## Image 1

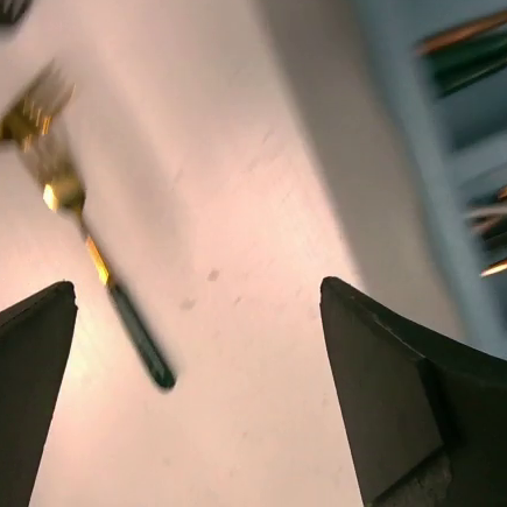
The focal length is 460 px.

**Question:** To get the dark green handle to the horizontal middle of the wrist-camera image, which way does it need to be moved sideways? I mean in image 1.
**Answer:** right

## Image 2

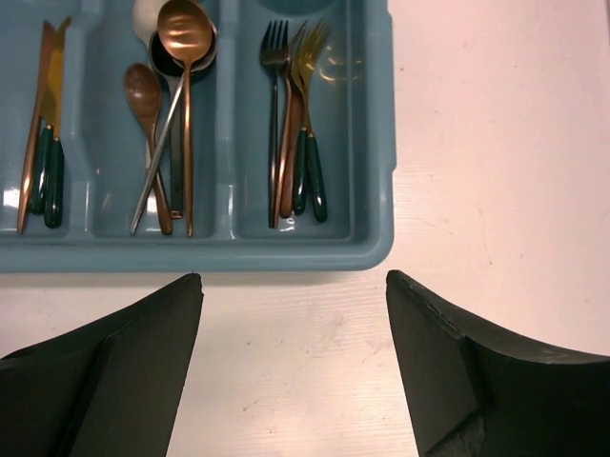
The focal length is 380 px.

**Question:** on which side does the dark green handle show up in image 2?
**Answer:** left

